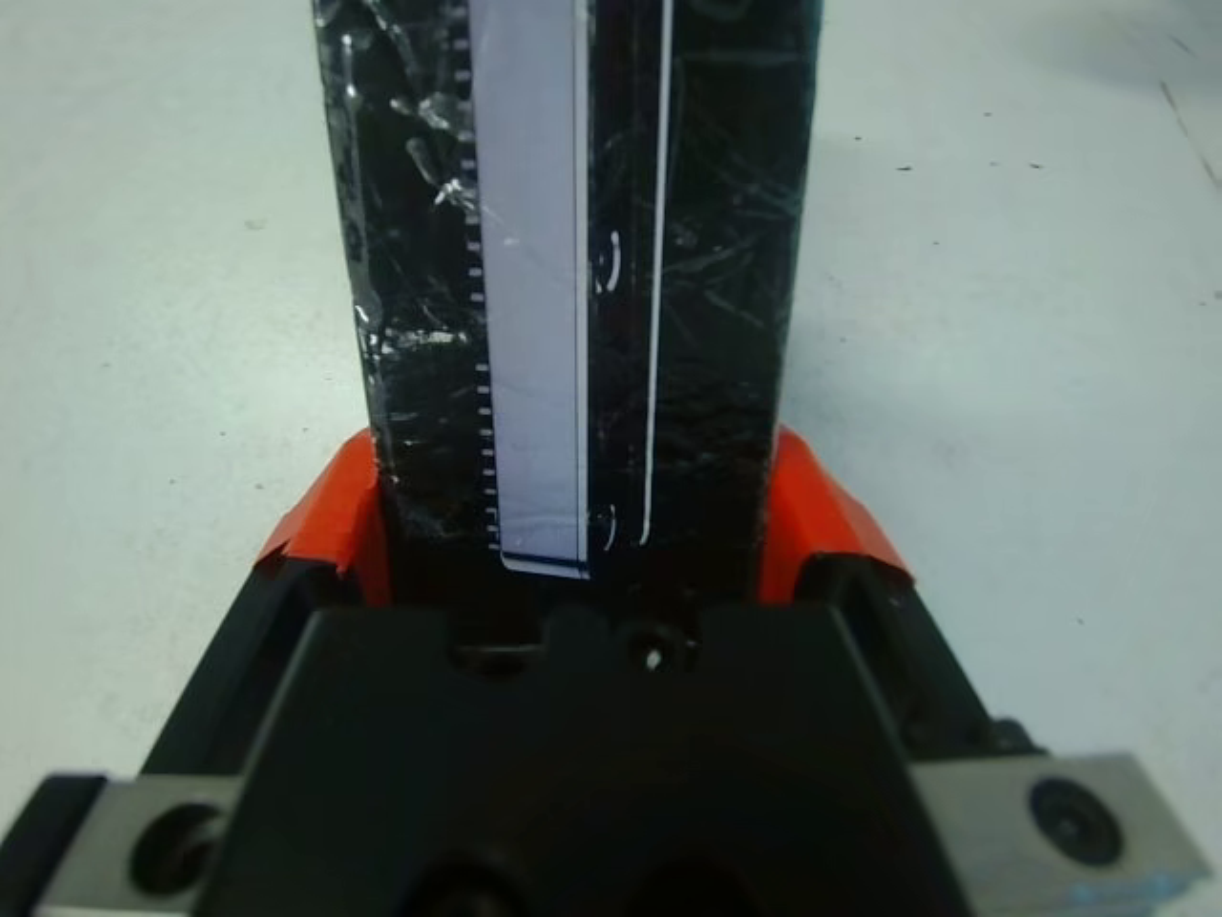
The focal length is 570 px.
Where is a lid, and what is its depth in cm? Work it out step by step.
Pixel: (571, 287)
Edges: (356, 302), (789, 302)
Span in pixels = 789 - 356 = 433 px
True span ≈ 6.2 cm
Distance = focal length · true span / span in pixels = 570 · 6.2 / 433 = 8.2 cm
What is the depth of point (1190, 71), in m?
0.186
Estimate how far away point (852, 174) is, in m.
0.162
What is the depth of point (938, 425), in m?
0.138
